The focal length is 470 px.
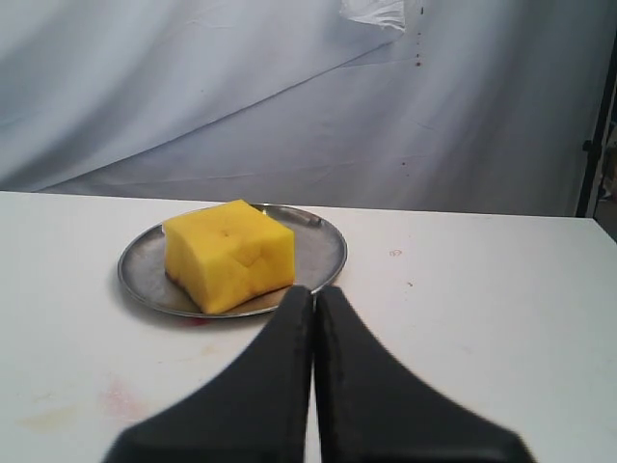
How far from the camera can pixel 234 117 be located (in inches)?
46.53

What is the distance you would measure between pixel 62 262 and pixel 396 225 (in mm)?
428

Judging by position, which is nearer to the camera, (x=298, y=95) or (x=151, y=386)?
(x=151, y=386)

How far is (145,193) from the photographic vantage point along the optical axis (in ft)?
4.190

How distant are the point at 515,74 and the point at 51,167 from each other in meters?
1.182

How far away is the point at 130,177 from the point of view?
1.257 metres

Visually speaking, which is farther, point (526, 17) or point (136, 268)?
point (526, 17)

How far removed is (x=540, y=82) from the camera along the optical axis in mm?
1146

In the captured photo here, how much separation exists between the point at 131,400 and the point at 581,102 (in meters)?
1.199

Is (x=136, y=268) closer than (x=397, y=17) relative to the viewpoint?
Yes

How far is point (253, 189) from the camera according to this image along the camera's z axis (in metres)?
1.264

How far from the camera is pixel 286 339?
8.8 centimetres

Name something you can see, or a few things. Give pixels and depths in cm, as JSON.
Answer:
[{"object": "silver plate", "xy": [324, 249], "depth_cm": 57.7}, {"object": "dark stand", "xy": [600, 124], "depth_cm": 117.1}, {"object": "yellow sponge", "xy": [228, 255], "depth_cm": 46.5}]

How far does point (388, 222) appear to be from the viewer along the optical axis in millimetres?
673

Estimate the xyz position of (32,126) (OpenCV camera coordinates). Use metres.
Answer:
(-0.686, -0.211, 1.196)

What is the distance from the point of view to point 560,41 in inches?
43.70

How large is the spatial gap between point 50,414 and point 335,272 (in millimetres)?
288

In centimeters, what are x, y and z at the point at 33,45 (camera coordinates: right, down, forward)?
(-63.3, -38.2, 110.7)
